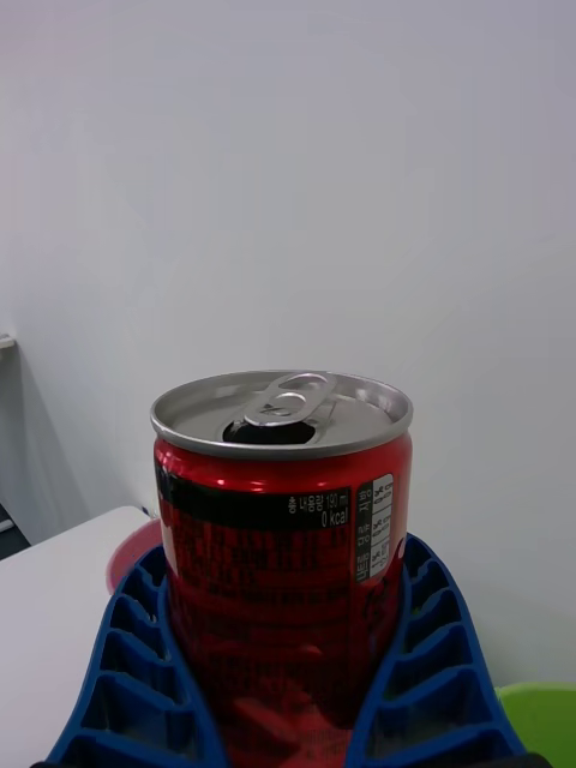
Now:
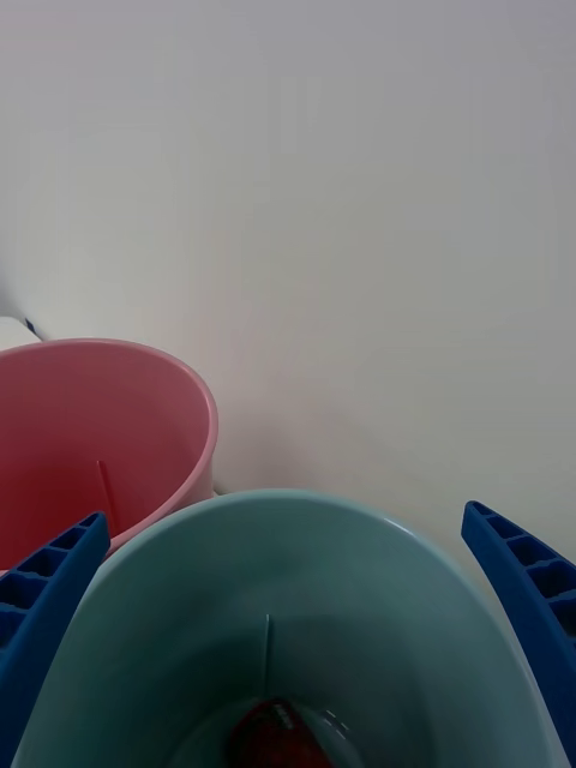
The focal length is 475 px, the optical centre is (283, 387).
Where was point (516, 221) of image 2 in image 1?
[432, 410]
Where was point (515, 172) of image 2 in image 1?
[424, 387]
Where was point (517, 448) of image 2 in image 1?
[478, 541]
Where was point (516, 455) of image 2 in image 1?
[479, 547]
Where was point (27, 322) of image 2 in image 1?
[143, 508]
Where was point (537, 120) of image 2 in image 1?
[425, 365]
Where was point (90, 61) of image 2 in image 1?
[197, 345]
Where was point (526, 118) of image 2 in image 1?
[420, 364]
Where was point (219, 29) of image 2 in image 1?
[268, 330]
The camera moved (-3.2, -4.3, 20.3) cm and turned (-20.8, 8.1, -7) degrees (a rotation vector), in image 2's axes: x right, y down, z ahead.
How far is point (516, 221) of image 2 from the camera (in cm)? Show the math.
Same point in image 1: (432, 410)
Lens distortion: small
Corrected for the turn = (432, 410) rotated by (20.8, -8.1, 7) degrees = (372, 249)
Disparity in x = 372 - 516 = -144 px
Pixels from centre = 372 - 283 = 89 px
Depth = (focal length * move right - pixels from centre * move ahead) / disparity = (475 * (-3.2) - 89 * 20.3) / (-144) = (-1520 - 1806.7) / (-144) = -3326.7 / (-144) = 23.1 cm
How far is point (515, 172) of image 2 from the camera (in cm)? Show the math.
Same point in image 1: (424, 387)
Lens distortion: small
Corrected for the turn = (424, 387) rotated by (20.8, -8.1, 7) degrees = (369, 224)
Disparity in x = 369 - 515 = -146 px
Pixels from centre = 369 - 283 = 86 px
Depth = (focal length * move right - pixels from centre * move ahead) / disparity = (475 * (-3.2) - 86 * 20.3) / (-146) = (-1520 - 1745.8) / (-146) = -3265.8 / (-146) = 22.4 cm
